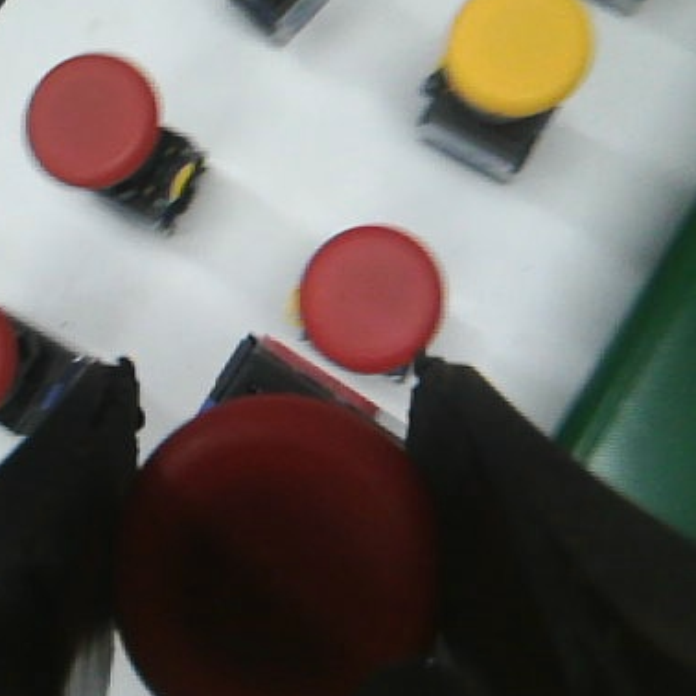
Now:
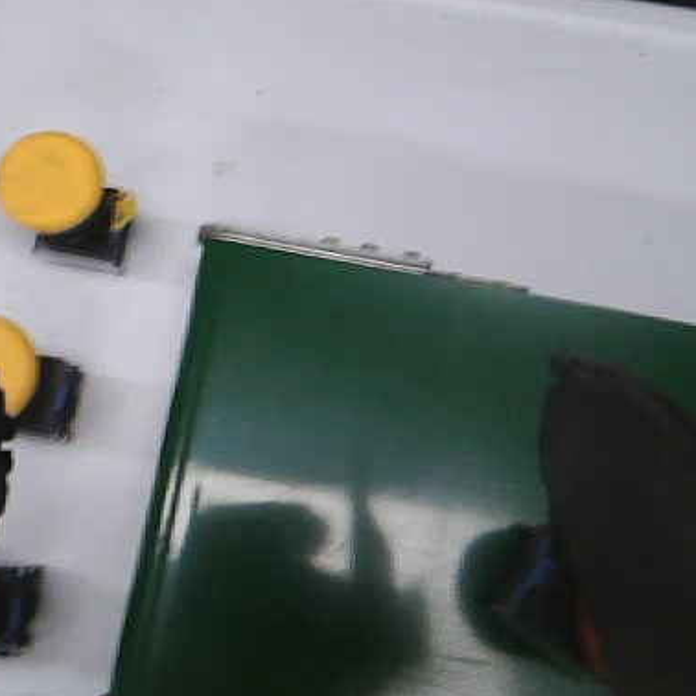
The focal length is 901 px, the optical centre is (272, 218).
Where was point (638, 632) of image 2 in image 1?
on the gripper
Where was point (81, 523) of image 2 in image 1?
[509, 268]
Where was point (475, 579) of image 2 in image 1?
out of view
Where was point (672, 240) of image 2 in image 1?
out of view
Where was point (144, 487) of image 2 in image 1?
[592, 255]
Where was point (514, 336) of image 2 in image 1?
out of view
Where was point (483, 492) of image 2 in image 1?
out of view
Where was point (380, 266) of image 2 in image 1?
out of view
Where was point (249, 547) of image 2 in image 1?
out of view
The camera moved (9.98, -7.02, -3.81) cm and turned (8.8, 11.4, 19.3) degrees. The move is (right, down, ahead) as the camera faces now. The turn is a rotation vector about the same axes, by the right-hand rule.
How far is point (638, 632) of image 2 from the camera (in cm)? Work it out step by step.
In image 1: it moves with the camera, so can't triangulate
Depth by eye ≈ 9.2 cm
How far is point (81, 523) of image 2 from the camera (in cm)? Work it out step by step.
In image 1: (509, 268)
Lens distortion: small
With the camera's turn undone = (509, 268) rotated by (-8.8, -11.4, -19.3) degrees = (355, 352)
Shift in x = 355 − 81 = 274 px
Pixels from centre = 355 − 272 = 83 px
Depth = (focal length × move right − pixels from centre × move ahead) ÷ shift = (901 × 9.98 − 83 × (-3.81)) ÷ 274 = (8991.98 − (-316.23)) ÷ 274 = 9308.21 ÷ 274 = 34.0 cm
